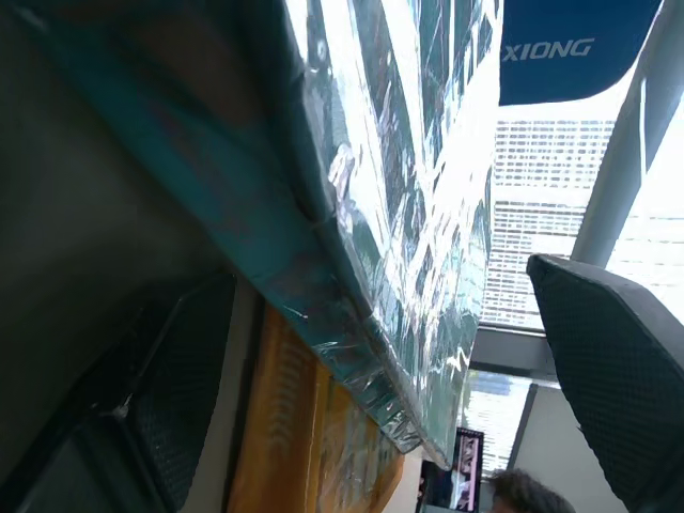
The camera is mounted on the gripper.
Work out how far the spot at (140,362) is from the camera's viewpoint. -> 0.061 metres
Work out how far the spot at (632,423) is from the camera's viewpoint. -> 0.067 metres
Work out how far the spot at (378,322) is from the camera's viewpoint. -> 0.076 metres
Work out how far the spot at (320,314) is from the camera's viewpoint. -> 0.076 metres
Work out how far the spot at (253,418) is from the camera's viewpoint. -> 0.112 metres
